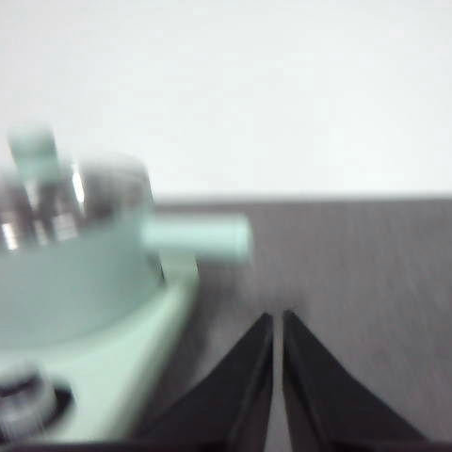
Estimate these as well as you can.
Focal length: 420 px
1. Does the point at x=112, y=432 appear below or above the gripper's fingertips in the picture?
below
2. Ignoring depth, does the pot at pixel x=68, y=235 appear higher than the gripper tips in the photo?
yep
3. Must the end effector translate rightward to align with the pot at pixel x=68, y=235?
nope
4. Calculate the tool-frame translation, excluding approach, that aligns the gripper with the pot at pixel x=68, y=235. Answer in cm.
left by 13.5 cm, down by 3.5 cm
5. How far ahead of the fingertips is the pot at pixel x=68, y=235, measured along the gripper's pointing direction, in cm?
about 15.2 cm
